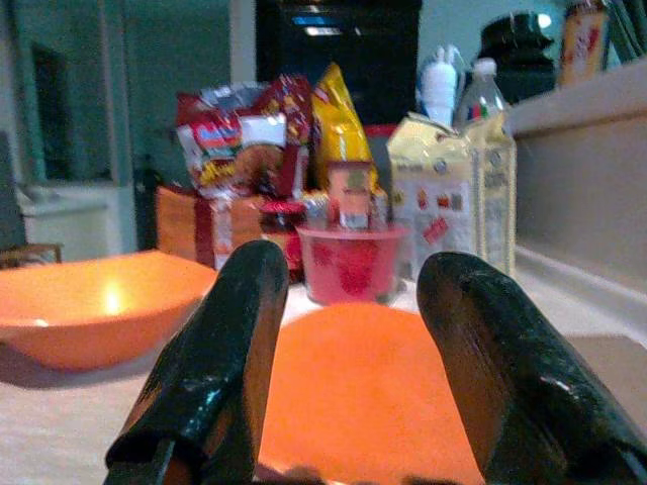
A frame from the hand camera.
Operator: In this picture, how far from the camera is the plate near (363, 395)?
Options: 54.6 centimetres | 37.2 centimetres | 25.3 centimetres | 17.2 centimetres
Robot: 25.3 centimetres
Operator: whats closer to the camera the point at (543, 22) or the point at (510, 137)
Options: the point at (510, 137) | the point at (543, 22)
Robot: the point at (510, 137)
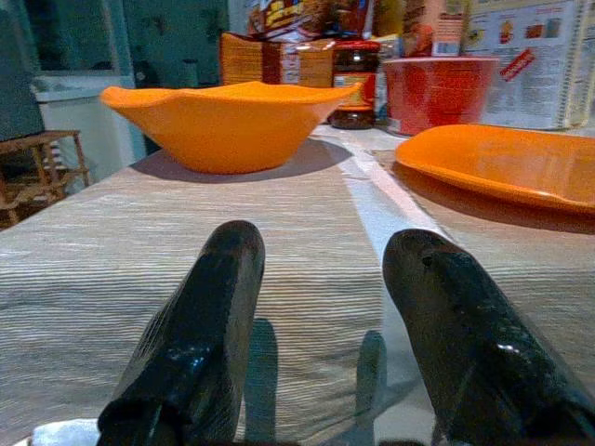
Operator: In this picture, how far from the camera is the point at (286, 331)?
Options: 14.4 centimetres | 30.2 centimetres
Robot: 14.4 centimetres
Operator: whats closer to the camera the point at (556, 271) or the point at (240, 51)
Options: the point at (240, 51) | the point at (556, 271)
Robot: the point at (556, 271)
